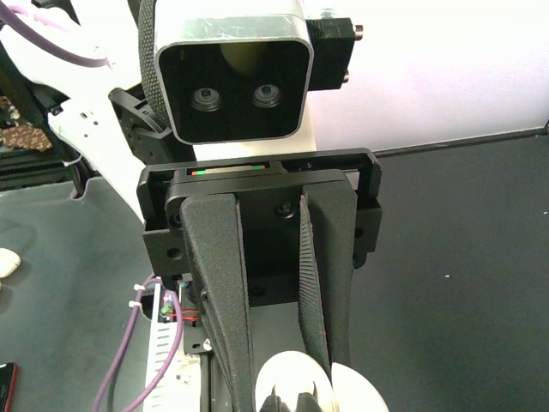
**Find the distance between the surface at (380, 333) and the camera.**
495 mm

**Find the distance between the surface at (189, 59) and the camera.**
109 mm

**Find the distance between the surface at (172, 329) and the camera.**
519 mm

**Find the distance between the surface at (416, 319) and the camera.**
503 mm

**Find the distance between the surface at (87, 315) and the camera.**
542 mm

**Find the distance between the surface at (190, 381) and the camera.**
467 mm

